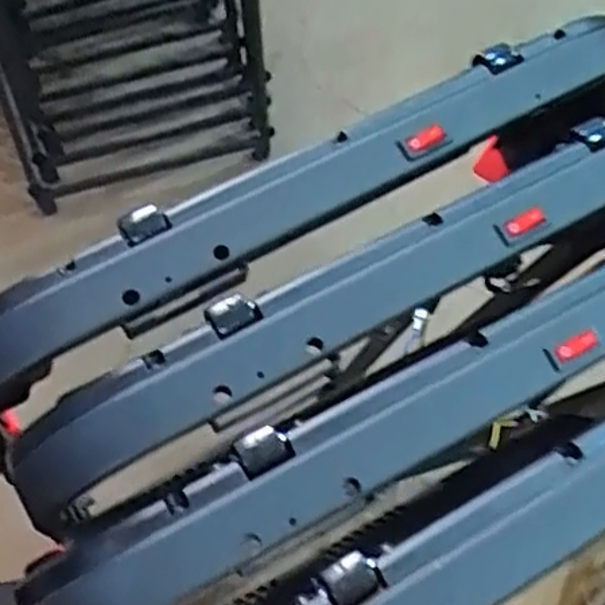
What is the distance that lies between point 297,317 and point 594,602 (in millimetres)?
237

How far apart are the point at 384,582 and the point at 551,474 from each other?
91mm

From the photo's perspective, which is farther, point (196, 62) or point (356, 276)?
point (196, 62)

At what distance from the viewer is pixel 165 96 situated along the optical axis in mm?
1773

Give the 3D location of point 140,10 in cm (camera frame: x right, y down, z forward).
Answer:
(-37.4, -67.7, 195.6)

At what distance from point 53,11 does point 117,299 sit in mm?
1838

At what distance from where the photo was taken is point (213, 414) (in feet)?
1.29

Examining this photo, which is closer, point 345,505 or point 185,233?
point 345,505

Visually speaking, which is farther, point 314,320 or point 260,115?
point 260,115

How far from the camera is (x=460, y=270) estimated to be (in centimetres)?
41.9

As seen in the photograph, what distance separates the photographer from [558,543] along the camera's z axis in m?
0.36

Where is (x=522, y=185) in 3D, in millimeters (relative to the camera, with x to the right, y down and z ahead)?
(116, -62, 439)

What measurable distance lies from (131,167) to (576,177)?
1.35m

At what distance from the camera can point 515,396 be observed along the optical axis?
394 millimetres

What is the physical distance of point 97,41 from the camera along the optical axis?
6.243 feet

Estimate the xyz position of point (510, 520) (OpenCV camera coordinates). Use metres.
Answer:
(0.090, 0.095, 0.359)

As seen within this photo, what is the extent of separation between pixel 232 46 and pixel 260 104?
0.18 m

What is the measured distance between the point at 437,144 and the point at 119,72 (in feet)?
5.00

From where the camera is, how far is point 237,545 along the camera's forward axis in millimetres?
361

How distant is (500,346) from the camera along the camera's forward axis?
399 millimetres

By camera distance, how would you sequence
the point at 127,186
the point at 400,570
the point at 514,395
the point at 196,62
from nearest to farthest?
1. the point at 400,570
2. the point at 514,395
3. the point at 127,186
4. the point at 196,62

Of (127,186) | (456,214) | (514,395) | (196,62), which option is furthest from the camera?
(196,62)

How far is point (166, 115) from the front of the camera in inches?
68.81
